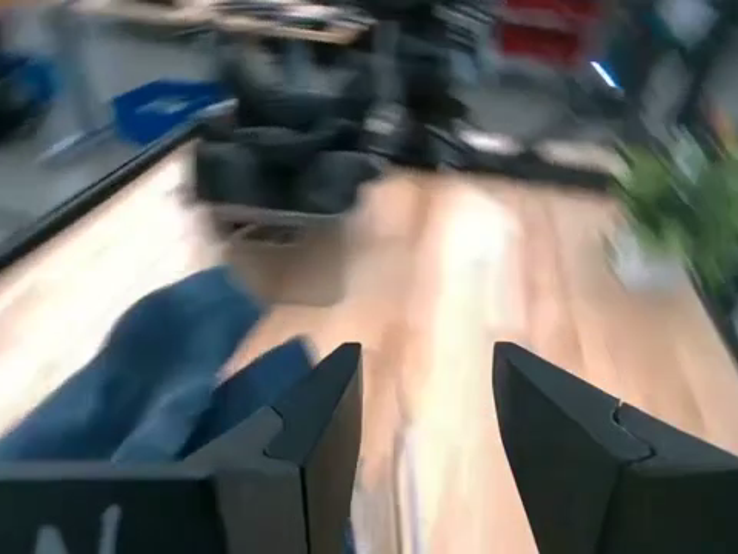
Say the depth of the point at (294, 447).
6.4 centimeters
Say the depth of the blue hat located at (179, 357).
24.3 centimeters
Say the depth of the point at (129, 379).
23.7 centimeters
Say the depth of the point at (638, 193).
52.7 centimeters
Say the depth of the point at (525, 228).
66.7 centimeters
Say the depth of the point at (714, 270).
48.7 centimeters
